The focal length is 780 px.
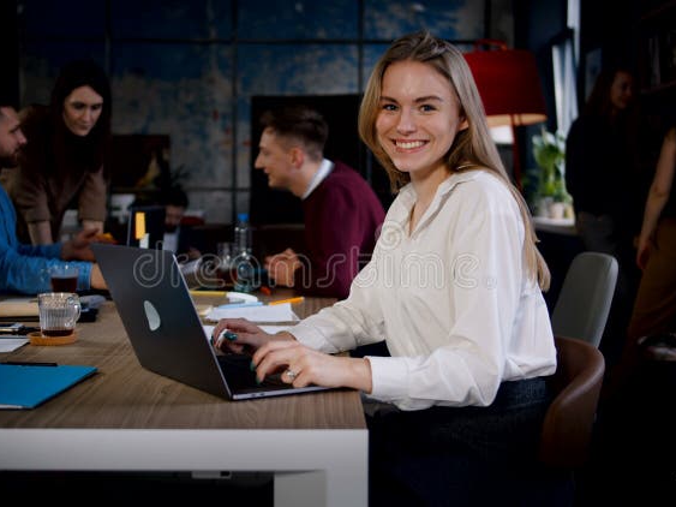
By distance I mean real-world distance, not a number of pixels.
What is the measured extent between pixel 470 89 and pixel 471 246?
1.29 feet

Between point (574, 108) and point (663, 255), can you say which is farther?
point (574, 108)

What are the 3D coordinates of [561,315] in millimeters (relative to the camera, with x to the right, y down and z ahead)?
(615, 171, 2174)

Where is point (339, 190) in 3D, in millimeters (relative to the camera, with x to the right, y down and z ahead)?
(5, -259, 3211)

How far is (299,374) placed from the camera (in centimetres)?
131

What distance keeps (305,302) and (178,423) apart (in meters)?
1.38

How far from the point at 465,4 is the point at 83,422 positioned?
296 inches

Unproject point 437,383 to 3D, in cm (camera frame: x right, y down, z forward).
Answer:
(16, 22, 130)

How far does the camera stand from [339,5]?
779 cm

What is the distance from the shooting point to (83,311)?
2.08 metres

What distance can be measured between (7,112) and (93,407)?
222 centimetres

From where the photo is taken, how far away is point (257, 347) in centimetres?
161

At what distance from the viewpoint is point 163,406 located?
48.1 inches

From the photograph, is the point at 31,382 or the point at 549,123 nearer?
the point at 31,382

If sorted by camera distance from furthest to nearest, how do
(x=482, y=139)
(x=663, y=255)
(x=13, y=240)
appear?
1. (x=663, y=255)
2. (x=13, y=240)
3. (x=482, y=139)

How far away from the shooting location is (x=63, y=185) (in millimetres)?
4238

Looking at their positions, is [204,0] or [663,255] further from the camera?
[204,0]

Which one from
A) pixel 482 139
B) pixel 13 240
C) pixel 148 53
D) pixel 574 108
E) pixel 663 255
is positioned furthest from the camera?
pixel 148 53

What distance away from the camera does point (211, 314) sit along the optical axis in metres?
2.19

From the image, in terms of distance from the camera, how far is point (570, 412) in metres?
1.39

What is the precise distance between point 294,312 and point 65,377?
3.14 feet

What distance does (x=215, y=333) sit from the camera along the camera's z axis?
1616mm

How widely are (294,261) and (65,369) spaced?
141 centimetres
